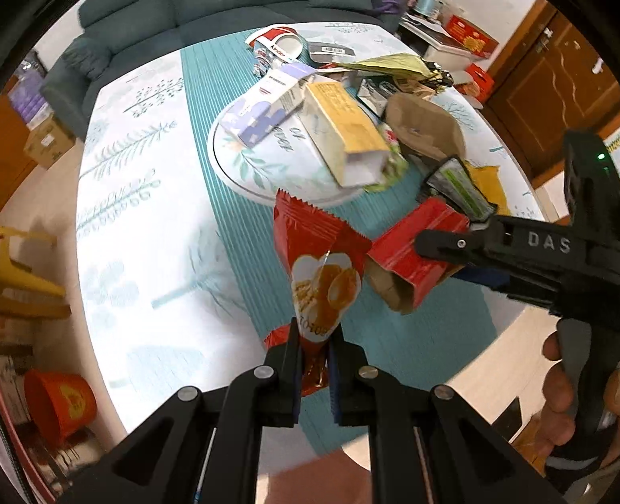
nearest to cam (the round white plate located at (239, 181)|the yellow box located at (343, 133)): yellow box
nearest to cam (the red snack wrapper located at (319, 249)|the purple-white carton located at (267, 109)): red snack wrapper
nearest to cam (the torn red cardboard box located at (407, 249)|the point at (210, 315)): torn red cardboard box located at (407, 249)
